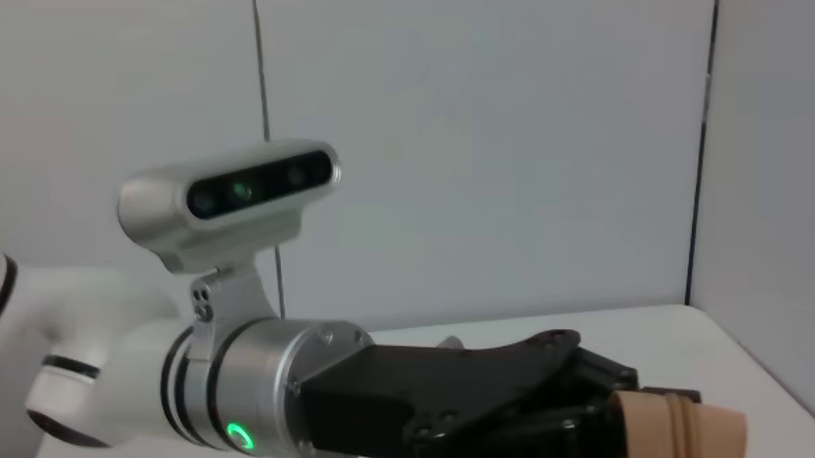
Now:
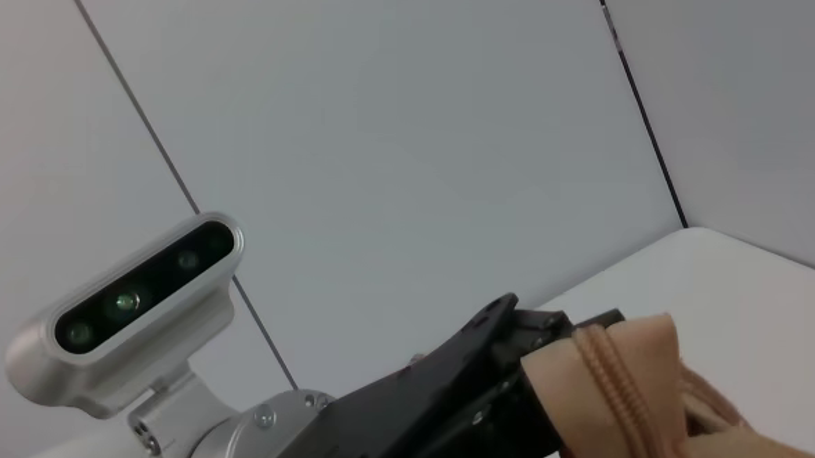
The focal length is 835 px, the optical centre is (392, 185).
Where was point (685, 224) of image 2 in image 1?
[687, 301]
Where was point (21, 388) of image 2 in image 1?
[124, 217]
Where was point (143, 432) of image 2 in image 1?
[201, 298]
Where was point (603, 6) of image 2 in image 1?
[709, 74]
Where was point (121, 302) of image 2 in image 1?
[237, 188]
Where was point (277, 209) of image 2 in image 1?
[337, 134]
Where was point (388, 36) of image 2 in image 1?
[504, 21]
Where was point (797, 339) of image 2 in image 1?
[751, 448]
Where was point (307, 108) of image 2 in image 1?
[404, 55]
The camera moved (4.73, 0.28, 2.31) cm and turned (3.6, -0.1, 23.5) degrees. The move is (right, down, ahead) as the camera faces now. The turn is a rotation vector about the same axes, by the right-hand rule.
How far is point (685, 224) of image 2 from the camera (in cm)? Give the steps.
In image 1: (687, 301)
Lens distortion: small
Without the rotation = (687, 301) rotated by (-3.6, 0.1, -23.5) degrees = (723, 225)
Shift in x = 723 - 685 = 38 px
Pixels from centre = 723 - 392 = 331 px
Depth = (focal length * move right - pixels from centre * move ahead) / shift = (835 * 4.73 - 331 * 2.31) / 38 = (3949.55 - 764.61) / 38 = 3184.94 / 38 = 83.8 cm
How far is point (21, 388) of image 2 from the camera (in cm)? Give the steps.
In image 1: (124, 217)
Lens distortion: small
Without the rotation = (124, 217) rotated by (-3.6, 0.1, -23.5) degrees = (169, 373)
Shift in x = 169 - 21 = 148 px
Pixels from centre = 169 - 392 = -223 px
Depth = (focal length * move right - pixels from centre * move ahead) / shift = (835 * 4.73 - (-223) * 2.31) / 148 = (3949.55 - (-515.13)) / 148 = 4464.68 / 148 = 30.2 cm
